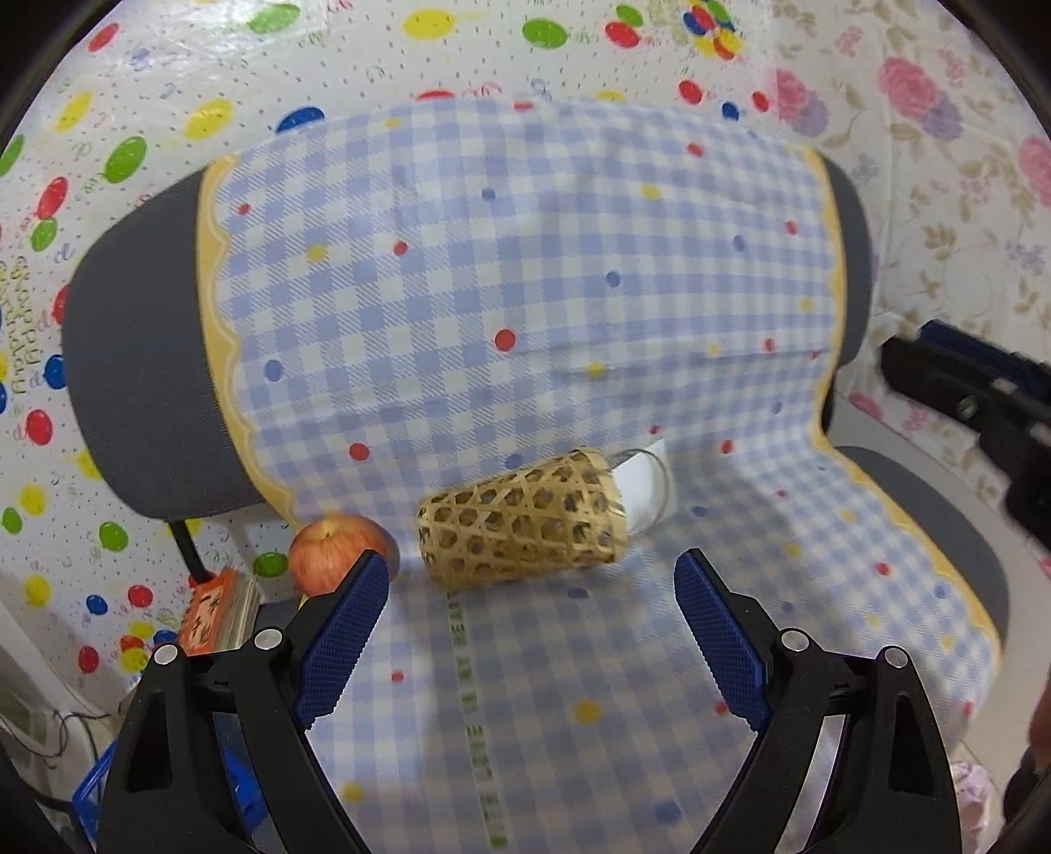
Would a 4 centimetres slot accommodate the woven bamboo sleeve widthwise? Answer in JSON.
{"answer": false}
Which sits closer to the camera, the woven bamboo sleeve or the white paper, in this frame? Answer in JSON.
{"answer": "woven bamboo sleeve"}
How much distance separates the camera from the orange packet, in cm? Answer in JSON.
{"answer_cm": 24.2}
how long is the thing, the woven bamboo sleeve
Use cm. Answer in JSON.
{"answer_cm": 13.9}
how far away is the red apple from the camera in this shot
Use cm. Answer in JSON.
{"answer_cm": 26.7}
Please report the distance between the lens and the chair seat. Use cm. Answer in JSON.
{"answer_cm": 21.1}
